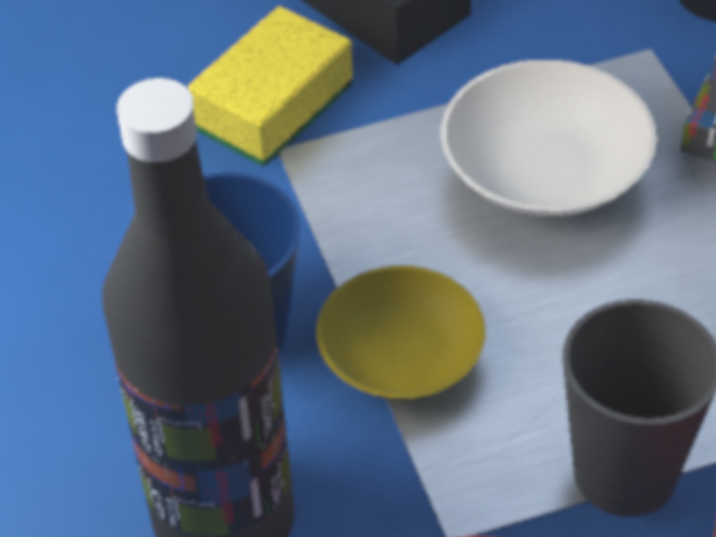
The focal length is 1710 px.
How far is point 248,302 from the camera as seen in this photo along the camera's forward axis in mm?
744

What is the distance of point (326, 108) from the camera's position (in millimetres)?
1095

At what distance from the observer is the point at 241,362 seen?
0.757m

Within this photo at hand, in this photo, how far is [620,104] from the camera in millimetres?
1056

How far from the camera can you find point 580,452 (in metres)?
0.872

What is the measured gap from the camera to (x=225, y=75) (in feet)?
3.491

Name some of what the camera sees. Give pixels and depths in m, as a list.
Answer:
- bowl (400, 331): 0.973 m
- cup (636, 380): 0.898 m
